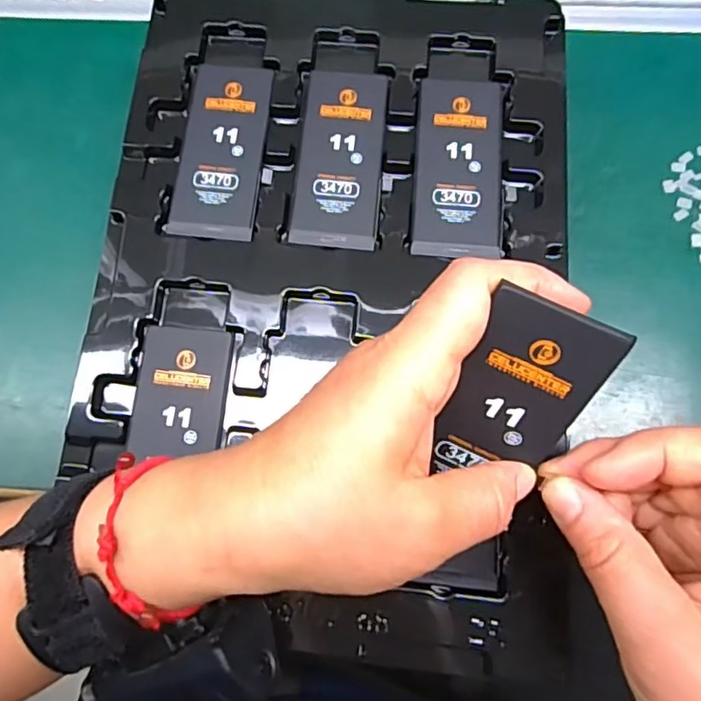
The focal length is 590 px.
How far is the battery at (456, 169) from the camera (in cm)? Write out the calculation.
Edges: (457, 79), (455, 257)
Real span ≈ 9.1 cm
Span in pixels = √((457 - 455)² + (257 - 79)²) = 178 px
Depth = focal length · real span / span in pixels = 590 · 9.1 / 178 = 30.2 cm
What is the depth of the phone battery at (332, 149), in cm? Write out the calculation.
Edges: (346, 73), (330, 248)
Real span ≈ 9.0 cm
Span in pixels = √((346 - 330)² + (248 - 73)²) = 176 px
Depth = focal length · real span / span in pixels = 590 · 9.0 / 176 = 30.2 cm
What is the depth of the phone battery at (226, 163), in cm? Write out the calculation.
Edges: (232, 66), (208, 239)
Real span ≈ 9.1 cm
Span in pixels = √((232 - 208)² + (239 - 66)²) = 175 px
Depth = focal length · real span / span in pixels = 590 · 9.1 / 175 = 30.7 cm
